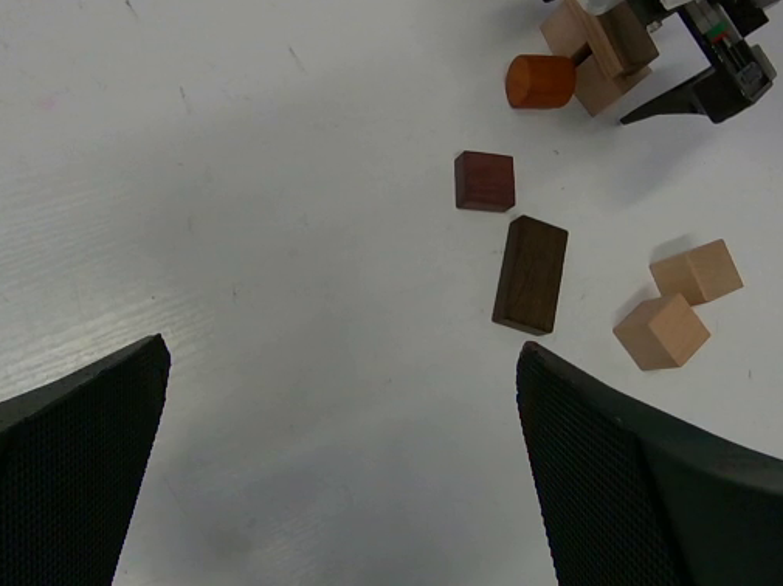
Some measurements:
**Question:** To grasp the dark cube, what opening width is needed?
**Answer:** 0.033 meters.

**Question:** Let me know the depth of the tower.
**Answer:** 0.337 meters.

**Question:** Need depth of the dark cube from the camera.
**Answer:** 0.328 meters.

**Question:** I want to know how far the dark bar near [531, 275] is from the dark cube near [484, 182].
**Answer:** 0.056 meters.

